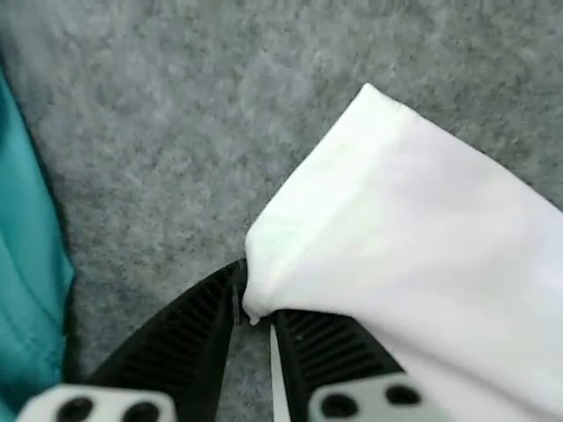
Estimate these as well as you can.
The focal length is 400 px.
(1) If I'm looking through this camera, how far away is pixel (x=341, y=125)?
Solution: 12.2 centimetres
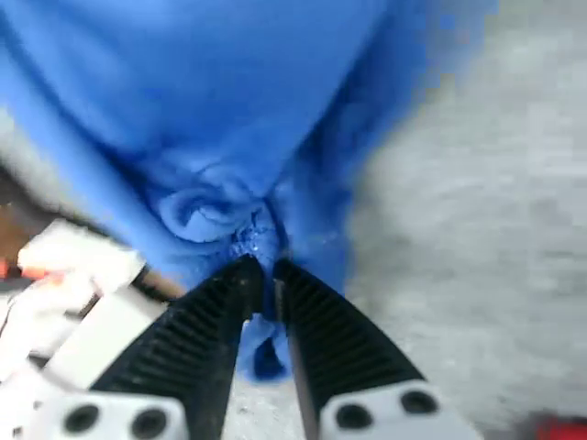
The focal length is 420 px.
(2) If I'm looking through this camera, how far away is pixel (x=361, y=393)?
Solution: 7.9 centimetres
